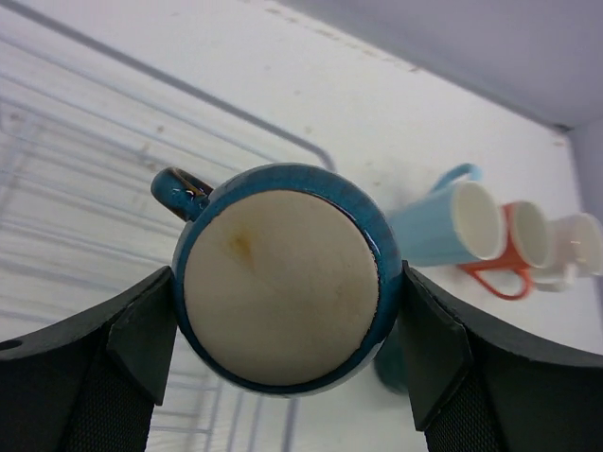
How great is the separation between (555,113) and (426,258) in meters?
0.57

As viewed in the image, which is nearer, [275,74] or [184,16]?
[184,16]

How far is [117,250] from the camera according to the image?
299 millimetres

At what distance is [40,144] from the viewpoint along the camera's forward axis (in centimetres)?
29.0

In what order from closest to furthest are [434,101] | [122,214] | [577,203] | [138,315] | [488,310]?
[138,315], [122,214], [488,310], [434,101], [577,203]

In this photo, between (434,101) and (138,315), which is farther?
(434,101)

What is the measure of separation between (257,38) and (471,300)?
0.43 m

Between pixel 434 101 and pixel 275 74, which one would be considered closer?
pixel 275 74

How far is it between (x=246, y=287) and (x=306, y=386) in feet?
0.12

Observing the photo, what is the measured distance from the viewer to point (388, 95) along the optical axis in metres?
0.51

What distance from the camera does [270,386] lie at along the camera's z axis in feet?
0.39

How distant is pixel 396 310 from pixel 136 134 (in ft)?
0.96

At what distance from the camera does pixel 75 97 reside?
31.0cm

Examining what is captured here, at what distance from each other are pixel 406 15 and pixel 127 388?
1.822 feet

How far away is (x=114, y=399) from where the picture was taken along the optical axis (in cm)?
9.4

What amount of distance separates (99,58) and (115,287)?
0.667 feet

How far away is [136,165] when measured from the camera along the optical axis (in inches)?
12.66

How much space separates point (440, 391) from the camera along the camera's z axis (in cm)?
9.1

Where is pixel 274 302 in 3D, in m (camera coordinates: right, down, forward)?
(-0.008, 0.024, 0.116)

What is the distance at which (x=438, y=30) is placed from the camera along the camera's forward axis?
52.8cm

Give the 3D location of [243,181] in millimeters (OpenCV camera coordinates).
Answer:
(-19, -15, 123)

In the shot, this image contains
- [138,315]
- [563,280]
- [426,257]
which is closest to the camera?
[138,315]

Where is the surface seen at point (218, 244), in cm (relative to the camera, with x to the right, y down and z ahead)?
(-2.6, 0.6, 11.8)
